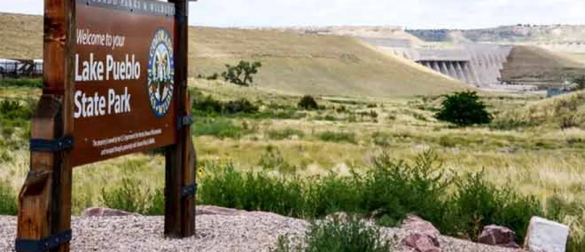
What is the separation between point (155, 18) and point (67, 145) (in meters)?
2.28

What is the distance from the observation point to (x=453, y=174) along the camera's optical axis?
18703 mm

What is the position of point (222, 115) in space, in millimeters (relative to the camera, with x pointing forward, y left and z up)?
(55750, 4071, 582)

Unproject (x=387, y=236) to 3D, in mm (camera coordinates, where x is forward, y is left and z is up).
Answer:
(9234, -917, -1060)

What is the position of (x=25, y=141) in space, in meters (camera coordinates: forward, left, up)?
(28.67, 7.97, -0.47)

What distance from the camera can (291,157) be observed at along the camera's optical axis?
2689cm

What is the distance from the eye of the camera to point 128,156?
2434 cm

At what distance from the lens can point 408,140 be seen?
39.2 metres

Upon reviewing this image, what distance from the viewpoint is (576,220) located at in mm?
12633

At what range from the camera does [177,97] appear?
941 centimetres

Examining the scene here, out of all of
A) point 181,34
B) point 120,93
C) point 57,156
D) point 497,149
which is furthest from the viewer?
point 497,149

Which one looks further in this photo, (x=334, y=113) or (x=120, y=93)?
(x=334, y=113)

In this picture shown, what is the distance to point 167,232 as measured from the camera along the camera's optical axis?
9281mm

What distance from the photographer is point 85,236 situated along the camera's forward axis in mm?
9086

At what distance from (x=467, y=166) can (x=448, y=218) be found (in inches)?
543

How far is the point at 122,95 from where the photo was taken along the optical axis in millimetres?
7938

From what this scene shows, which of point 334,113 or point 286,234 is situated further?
point 334,113

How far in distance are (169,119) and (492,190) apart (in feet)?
15.3

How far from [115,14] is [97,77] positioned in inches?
25.4

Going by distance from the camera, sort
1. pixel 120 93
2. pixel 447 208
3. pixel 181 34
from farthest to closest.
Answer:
pixel 447 208 → pixel 181 34 → pixel 120 93

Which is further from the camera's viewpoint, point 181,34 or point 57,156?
point 181,34

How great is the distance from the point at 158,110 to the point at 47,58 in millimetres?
2286

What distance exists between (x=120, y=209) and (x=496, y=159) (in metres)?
17.0
